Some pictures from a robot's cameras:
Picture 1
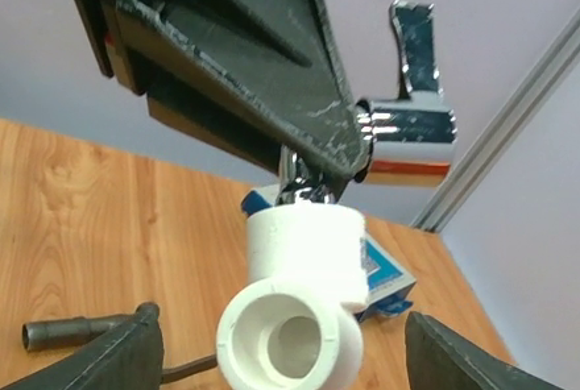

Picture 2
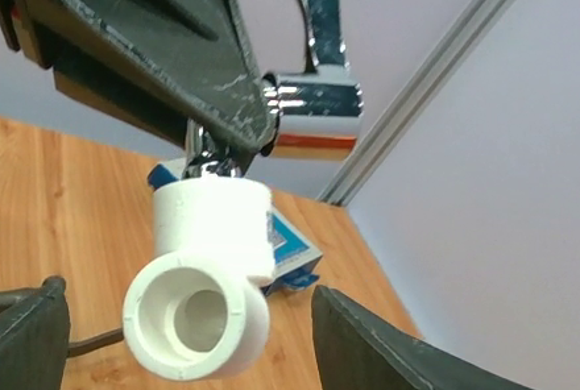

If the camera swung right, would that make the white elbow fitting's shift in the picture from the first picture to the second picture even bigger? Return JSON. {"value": "yes"}
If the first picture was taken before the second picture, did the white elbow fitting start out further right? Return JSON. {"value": "yes"}
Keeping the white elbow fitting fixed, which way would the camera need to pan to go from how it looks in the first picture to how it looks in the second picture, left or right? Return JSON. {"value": "right"}
